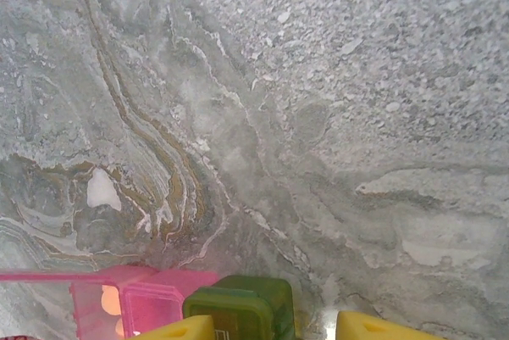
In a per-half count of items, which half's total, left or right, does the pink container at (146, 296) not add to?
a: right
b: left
a
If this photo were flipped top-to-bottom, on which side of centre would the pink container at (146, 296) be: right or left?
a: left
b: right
a
